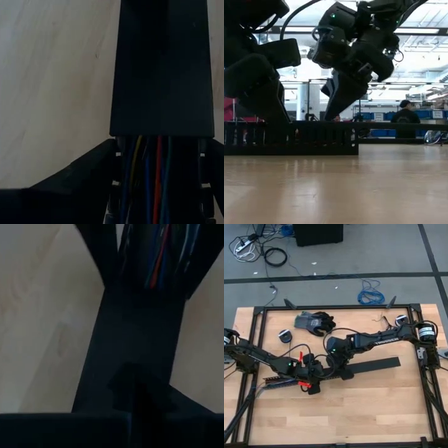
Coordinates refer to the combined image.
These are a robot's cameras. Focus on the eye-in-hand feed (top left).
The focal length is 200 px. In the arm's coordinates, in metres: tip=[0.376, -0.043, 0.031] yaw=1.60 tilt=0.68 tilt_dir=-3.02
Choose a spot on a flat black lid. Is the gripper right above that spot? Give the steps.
Flat black lid: pixel (163, 74)
Where the gripper would land: (160, 149)
Offset right in the picture ≈ 0.002 m
Offset up in the picture ≈ 0.034 m
Picture right, in the arm's axes = (cos(yaw), sin(yaw)) = (cos(1.60), sin(1.60)) = (-0.029, 1.000)
Picture up, in the arm's axes = (-sin(yaw), cos(yaw)) = (-1.000, -0.029)
Move = offset right · picture right + offset up · picture up = 0.002 · (-0.029, 1.000) + 0.034 · (-1.000, -0.029) = (-0.034, 0.001) m
Goal = tip + move = (0.376, -0.043) + (-0.034, 0.001) = (0.342, -0.042) m
Length of the move = √((-0.034)² + 0.001²) = 0.034 m
Lined up (within 0.02 m)? 0.034 ≥ 0.02, so no
